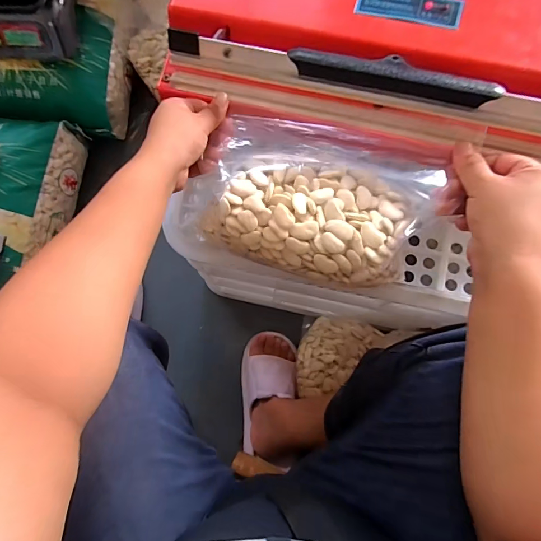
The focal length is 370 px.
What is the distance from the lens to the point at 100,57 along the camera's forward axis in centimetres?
69.8

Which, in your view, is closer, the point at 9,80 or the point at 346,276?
the point at 346,276

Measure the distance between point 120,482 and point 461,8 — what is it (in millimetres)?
495

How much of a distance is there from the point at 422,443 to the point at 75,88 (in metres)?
0.787

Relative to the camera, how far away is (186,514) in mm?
329

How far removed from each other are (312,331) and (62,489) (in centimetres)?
49.6

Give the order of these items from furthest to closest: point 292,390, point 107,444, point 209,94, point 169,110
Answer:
point 292,390 > point 209,94 > point 169,110 > point 107,444

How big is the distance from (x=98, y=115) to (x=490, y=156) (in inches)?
26.14

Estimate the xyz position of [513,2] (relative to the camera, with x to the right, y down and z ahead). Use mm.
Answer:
(205, -230, 364)

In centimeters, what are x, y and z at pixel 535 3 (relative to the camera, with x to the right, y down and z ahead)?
(22.4, -22.9, 36.5)

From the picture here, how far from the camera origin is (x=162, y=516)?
1.017ft

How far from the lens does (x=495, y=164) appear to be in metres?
0.342

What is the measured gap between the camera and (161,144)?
314 millimetres

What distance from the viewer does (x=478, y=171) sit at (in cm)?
32.9

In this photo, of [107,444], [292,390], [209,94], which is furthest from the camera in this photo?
[292,390]

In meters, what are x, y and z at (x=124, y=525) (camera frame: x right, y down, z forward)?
(-0.122, 0.211, 0.287)

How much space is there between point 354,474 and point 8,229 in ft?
2.104

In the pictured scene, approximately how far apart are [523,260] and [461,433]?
14.2 cm

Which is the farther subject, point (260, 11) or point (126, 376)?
point (260, 11)

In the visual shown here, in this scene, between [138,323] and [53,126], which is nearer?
[138,323]

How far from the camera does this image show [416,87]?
0.338m

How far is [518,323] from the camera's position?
292mm

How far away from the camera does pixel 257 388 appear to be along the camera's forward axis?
61.2cm
